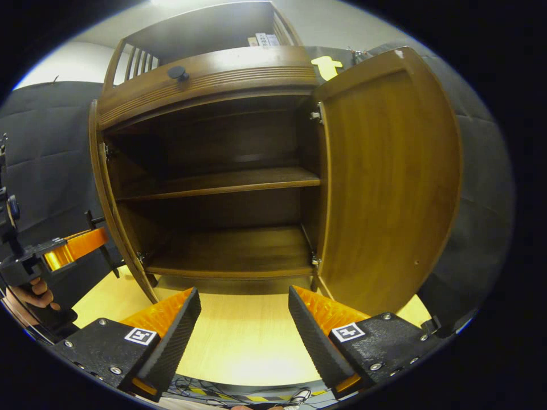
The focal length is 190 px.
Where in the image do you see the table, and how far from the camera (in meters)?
[241, 336], 0.350 meters

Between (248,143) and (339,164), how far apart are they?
420 millimetres

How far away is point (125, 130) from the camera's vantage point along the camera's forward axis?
12.86 inches

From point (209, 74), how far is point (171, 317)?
1.410ft

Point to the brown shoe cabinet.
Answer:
[207,80]

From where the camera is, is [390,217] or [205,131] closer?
[390,217]

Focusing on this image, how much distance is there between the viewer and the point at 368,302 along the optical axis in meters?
0.218

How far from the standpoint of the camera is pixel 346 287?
0.962 feet

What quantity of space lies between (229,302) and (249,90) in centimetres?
62.0

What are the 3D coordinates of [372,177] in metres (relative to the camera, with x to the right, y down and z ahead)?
(0.134, -0.041, 0.216)

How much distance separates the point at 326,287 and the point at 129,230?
564 millimetres

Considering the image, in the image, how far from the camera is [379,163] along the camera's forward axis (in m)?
0.195

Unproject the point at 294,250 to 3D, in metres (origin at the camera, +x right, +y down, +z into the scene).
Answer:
(0.072, 0.164, 0.571)

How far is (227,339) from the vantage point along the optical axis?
1.101 feet

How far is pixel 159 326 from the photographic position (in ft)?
0.225

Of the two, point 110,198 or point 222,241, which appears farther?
point 222,241

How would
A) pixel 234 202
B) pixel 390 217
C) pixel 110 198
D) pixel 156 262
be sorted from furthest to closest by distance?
pixel 234 202
pixel 156 262
pixel 110 198
pixel 390 217

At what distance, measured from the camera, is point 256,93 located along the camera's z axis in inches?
11.50

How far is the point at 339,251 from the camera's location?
0.332m
